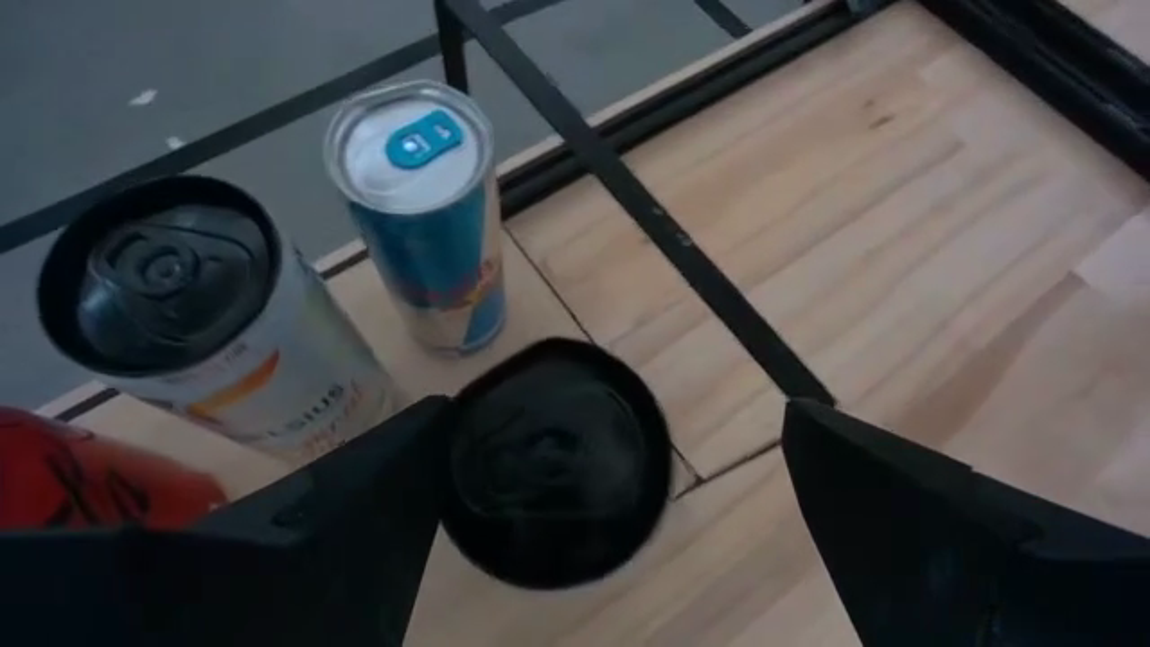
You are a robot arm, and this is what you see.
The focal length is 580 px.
measured depth of the white-and-blue canned beverage: 183 millimeters
3D dist the black lid @ 157,275 to the white-and-blue canned beverage @ 408,144: 80 millimeters
point-to-point distance the black-topped can @ 189,308–the red Coca-Cola can @ 81,482: 82 millimeters
the red Coca-Cola can @ 81,482 camera distance: 170 millimeters
breadth of the white-and-blue canned beverage: 46 millimeters
